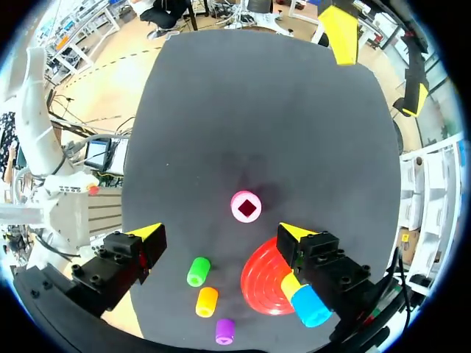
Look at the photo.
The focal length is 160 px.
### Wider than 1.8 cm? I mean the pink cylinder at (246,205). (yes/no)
Yes

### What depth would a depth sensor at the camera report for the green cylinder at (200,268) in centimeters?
18.8 cm

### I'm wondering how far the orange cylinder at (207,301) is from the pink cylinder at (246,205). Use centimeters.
16.7 cm

